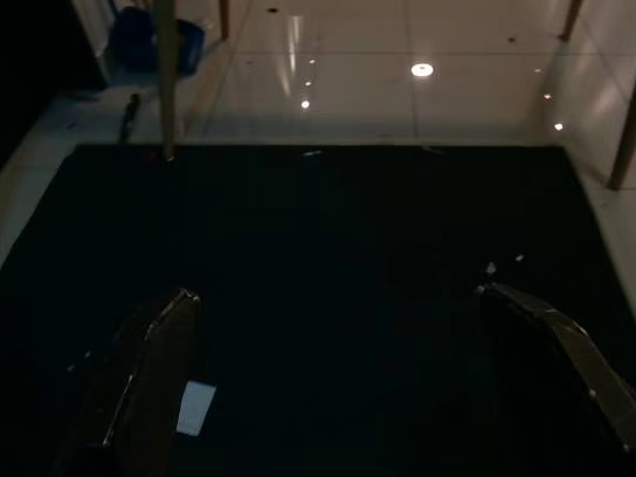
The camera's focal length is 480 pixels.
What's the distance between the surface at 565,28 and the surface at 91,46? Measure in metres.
1.393 metres.
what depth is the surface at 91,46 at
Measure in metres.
1.338 metres.
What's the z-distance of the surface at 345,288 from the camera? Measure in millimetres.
953 millimetres.
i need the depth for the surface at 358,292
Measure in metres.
0.946 metres.
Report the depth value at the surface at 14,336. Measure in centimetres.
93.2 centimetres.
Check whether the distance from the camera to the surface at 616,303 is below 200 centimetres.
Yes.
